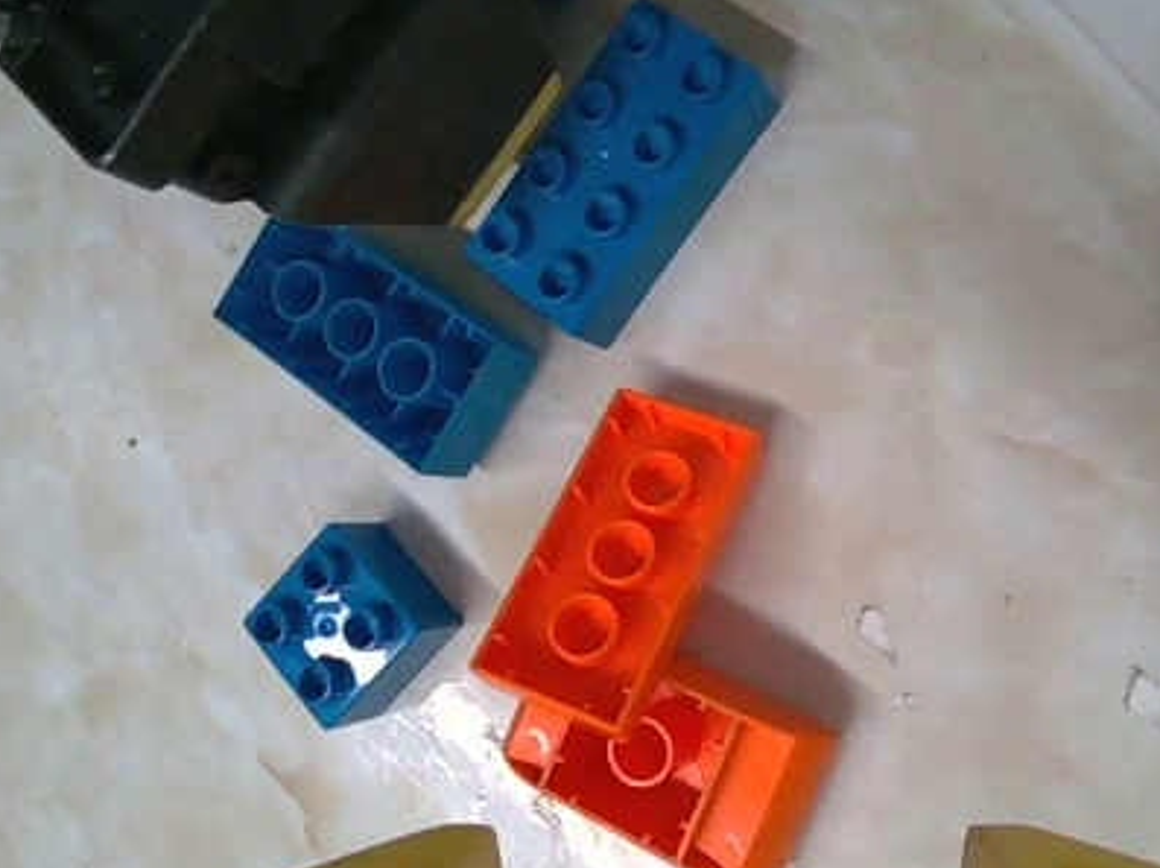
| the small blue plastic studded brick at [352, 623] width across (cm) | 3.5 |
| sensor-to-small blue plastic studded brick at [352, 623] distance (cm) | 23.8 |
